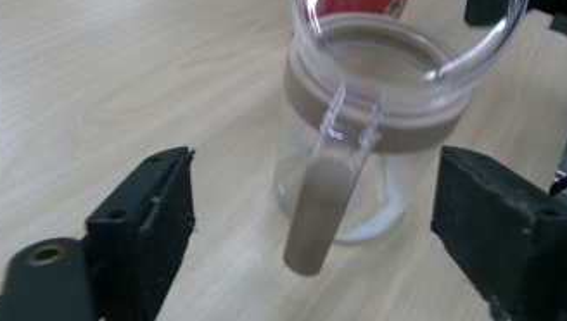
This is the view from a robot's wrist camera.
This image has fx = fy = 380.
**Question:** What is the true 3D distance from the point at (159, 233) to the point at (180, 304)?
[A] 11.7 centimetres
[B] 22.8 centimetres
[C] 44.3 centimetres
[D] 86.1 centimetres
**Answer:** A

**Question:** How much further away from here is the point at (249, 251) than the point at (159, 233)?
[A] 12.3 centimetres
[B] 2.7 centimetres
[C] 5.7 centimetres
**Answer:** A

**Question:** Which is more close to camera, the point at (180, 304) or the point at (445, 126)?
[A] the point at (445, 126)
[B] the point at (180, 304)
**Answer:** A

**Question:** What depth does the camera see the point at (562, 306) at?
[A] 61.6 centimetres
[B] 6.9 centimetres
[C] 14.3 centimetres
[D] 29.7 centimetres
**Answer:** B

**Question:** The point at (144, 54) and the point at (94, 194): which is further from the camera?
[A] the point at (144, 54)
[B] the point at (94, 194)
**Answer:** A

**Question:** Checking: how far is the point at (94, 194) from the point at (562, 306)?
[A] 21.3 centimetres
[B] 10.1 centimetres
[C] 96.0 centimetres
[D] 45.3 centimetres
**Answer:** A

